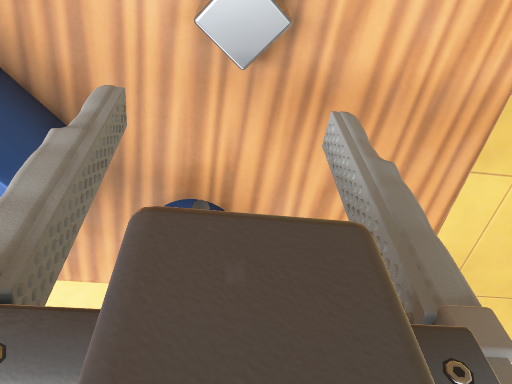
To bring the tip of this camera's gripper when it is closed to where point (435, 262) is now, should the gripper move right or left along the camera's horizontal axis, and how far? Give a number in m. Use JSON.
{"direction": "right", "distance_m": 0.054}

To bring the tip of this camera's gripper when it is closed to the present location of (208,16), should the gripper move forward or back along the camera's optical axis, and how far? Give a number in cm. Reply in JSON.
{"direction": "forward", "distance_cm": 9.8}

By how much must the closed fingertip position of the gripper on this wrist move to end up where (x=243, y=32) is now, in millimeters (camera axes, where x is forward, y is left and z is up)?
(105, -3, 76)

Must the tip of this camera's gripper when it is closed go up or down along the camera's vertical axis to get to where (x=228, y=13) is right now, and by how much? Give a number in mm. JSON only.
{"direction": "up", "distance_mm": 85}

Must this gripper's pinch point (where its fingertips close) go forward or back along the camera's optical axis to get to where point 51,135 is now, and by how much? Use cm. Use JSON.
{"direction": "back", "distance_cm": 4.6}

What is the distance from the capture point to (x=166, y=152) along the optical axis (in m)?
0.366

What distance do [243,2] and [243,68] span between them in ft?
0.140

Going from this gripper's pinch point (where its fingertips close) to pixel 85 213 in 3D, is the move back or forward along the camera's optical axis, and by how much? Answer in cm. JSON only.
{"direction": "back", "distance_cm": 5.0}

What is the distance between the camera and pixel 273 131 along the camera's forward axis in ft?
1.173

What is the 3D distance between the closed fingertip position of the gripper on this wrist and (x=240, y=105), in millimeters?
181

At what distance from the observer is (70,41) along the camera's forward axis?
307 millimetres

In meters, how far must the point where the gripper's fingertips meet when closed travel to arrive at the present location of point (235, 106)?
0.182

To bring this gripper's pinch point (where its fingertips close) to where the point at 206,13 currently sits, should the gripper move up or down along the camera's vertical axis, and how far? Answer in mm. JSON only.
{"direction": "up", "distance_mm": 85}

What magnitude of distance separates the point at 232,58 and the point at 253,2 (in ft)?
0.126

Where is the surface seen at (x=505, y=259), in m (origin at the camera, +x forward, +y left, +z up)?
(1.599, -0.980, -0.265)

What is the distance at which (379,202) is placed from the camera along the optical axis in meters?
0.116

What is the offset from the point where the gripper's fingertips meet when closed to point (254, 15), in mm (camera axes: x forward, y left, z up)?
(99, -10, 85)

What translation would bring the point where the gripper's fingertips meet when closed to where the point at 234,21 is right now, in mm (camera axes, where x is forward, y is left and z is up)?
(101, 3, 81)

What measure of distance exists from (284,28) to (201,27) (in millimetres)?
55

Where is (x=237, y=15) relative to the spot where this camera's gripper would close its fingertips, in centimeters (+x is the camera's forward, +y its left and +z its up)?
(9.9, 0.1, 8.4)
